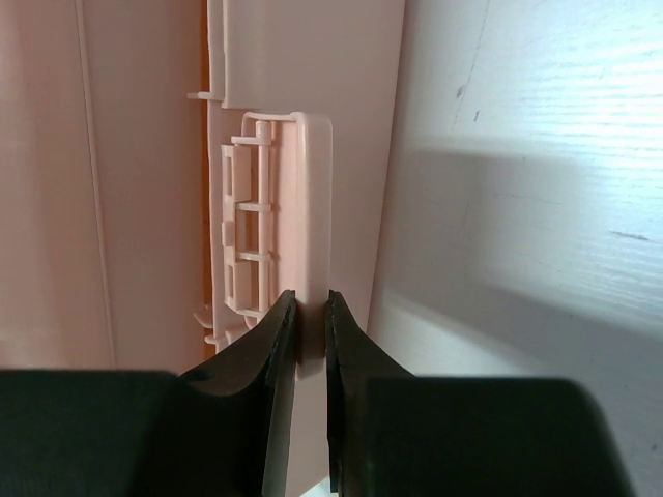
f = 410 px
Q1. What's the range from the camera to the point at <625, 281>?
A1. 5.7 in

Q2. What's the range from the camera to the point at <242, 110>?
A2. 6.2 in

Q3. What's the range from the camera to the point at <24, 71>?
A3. 5.2 in

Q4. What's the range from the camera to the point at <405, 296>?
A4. 9.2 in

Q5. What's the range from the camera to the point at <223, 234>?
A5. 5.9 in

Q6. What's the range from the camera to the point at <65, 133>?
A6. 5.6 in

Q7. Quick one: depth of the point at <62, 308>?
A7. 6.4 in

